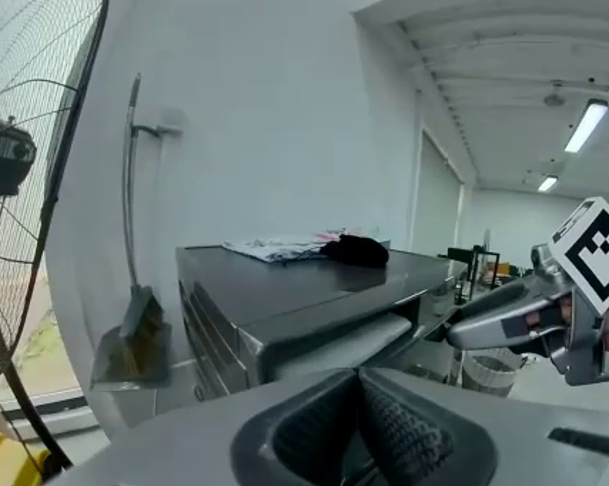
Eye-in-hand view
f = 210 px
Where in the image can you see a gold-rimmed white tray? I'd need a view that shows the gold-rimmed white tray, and this one doesn't.
Point to any drawer, then give the depth in meters. (327,344), 0.17 m
